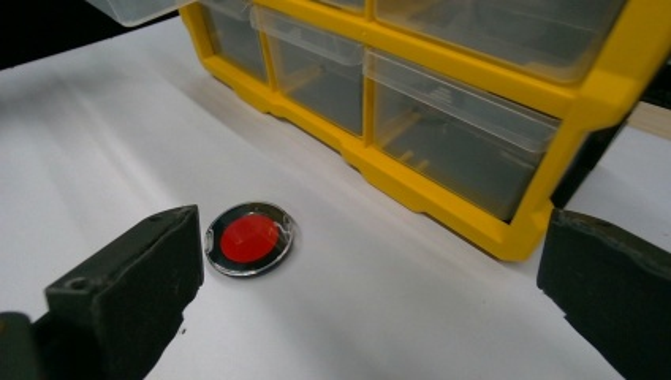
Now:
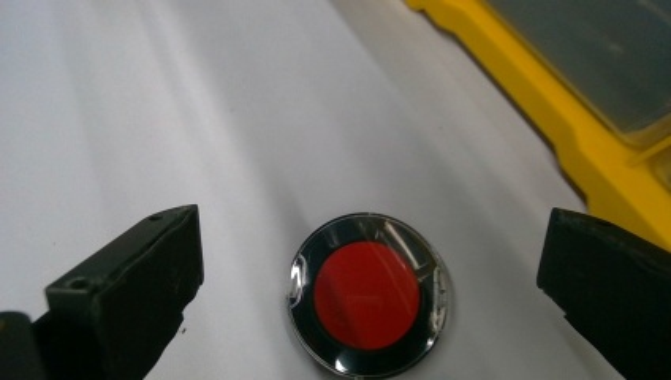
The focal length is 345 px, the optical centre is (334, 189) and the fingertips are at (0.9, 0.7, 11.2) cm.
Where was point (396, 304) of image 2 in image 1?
[265, 237]
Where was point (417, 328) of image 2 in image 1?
[278, 243]
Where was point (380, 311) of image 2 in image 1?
[257, 241]
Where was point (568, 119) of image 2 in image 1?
[336, 136]
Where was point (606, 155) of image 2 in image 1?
[355, 146]
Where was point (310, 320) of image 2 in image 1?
[220, 257]
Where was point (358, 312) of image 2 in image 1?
[245, 245]
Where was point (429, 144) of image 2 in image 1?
[279, 169]
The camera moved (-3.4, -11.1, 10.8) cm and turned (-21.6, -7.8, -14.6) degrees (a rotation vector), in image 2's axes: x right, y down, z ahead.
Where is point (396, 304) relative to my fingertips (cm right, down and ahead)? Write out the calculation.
Same point in image 1: (265, 237)
Lens distortion: small
Corrected for the turn = (265, 237) rotated by (21.6, 7.8, 14.6) degrees = (319, 93)
Shift in y = 93 - 304 = -211 px
Pixels from centre = 93 - 189 = -96 px
Depth = (focal length · move down - pixels from centre · move ahead) / shift = (345 · (-11.1) - (-96) · 10.8) / (-211) = (-3829.5 - (-1036.8)) / (-211) = -2792.7 / (-211) = 13.2 cm
Right of the camera = (x - centre x) · depth / focal length = (396 - 334) · 13.2 / 345 = 2.4 cm
Down from the camera = (y - centre y) · depth / focal length = (304 - 189) · 13.2 / 345 = 4.4 cm
Offset = (right, down, depth) - fingertips = (2.4, 4.4, 13.2) - (0.9, 0.7, 11.2) = (1.5, 3.7, 2.0) cm
Between the fingers? no
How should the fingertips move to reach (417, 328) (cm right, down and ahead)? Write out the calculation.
Same point in image 1: (278, 243)
Lens distortion: small
Corrected for the turn = (278, 243) rotated by (21.6, 7.8, 14.6) degrees = (330, 103)
Shift in y = 103 - 328 = -225 px
Pixels from centre = 103 - 189 = -86 px
Depth = (focal length · move down - pixels from centre · move ahead) / shift = (345 · (-11.1) - (-86) · 10.8) / (-225) = (-3829.5 - (-928.8)) / (-225) = -2900.7 / (-225) = 12.9 cm
Right of the camera = (x - centre x) · depth / focal length = (417 - 334) · 12.9 / 345 = 3.1 cm
Down from the camera = (y - centre y) · depth / focal length = (328 - 189) · 12.9 / 345 = 5.2 cm
Offset = (right, down, depth) - fingertips = (3.1, 5.2, 12.9) - (0.9, 0.7, 11.2) = (2.2, 4.5, 1.7) cm
Between the fingers? no
